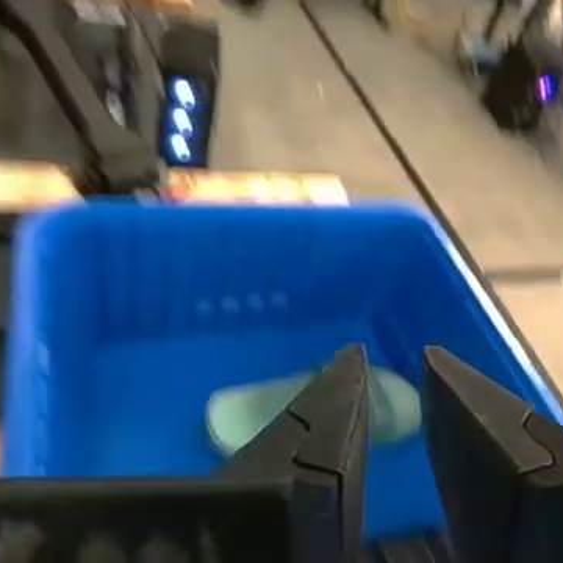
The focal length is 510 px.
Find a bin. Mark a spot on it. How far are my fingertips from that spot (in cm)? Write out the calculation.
Where the fingertips would meet: pixel (407, 364), depth ≈ 10.9 cm
Bin: pixel (180, 302), depth ≈ 59.2 cm
Forward = object depth - fingertip depth = 59.2 - 10.9 = 48.3 cm
Right of the fingertips ≈ -21.7 cm
Down from the fingertips ≈ 1.1 cm
Distance = sqrt(forward^2 + right^2 + down^2) = sqrt(48.3^2 + (-21.7)^2 + 1.1^2) = 53.0 cm
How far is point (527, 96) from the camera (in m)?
3.33
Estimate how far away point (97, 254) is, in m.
0.50
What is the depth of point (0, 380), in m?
0.52
